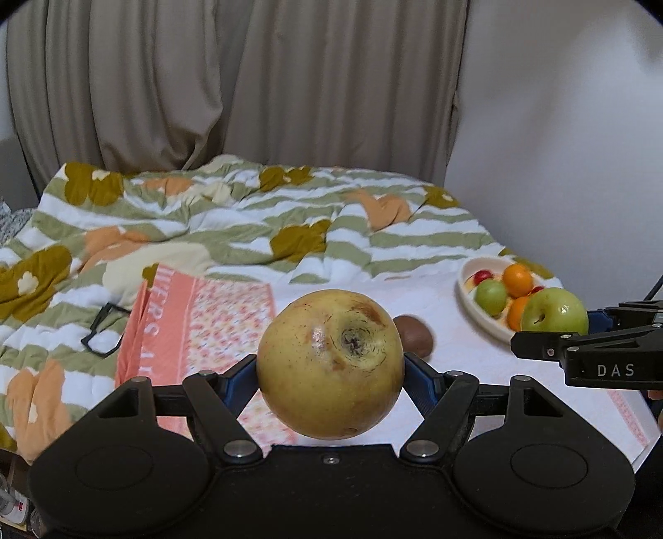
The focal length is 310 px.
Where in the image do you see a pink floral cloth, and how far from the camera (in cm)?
(231, 314), 37.2 cm

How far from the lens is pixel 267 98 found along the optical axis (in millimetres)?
1155

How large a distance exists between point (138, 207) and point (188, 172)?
1.210 feet

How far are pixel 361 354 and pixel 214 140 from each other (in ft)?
4.50

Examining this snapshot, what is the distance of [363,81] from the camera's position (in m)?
1.17

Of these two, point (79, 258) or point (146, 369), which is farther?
point (79, 258)

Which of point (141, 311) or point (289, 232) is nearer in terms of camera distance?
point (141, 311)

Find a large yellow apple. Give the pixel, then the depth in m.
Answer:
[330, 364], 0.115 m

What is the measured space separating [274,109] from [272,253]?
2.749 ft

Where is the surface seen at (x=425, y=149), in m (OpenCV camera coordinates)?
(0.493, -0.729, 1.453)

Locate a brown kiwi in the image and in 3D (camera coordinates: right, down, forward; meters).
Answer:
(414, 341), at (0.091, 0.057, 0.327)

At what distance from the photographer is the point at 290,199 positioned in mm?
1006

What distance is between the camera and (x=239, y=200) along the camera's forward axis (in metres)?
1.00

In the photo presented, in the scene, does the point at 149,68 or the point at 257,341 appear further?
the point at 149,68

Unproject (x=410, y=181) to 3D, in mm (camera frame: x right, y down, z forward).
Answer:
(353, -481, 1299)

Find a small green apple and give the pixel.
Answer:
(491, 296)

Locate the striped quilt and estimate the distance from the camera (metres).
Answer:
(249, 224), 0.839 metres

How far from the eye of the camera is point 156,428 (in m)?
0.06

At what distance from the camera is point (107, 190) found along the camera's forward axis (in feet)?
2.48

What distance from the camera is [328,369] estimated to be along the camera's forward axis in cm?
11.4

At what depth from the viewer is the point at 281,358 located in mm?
120

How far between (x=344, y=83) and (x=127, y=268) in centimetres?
113.8

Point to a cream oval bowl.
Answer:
(470, 290)
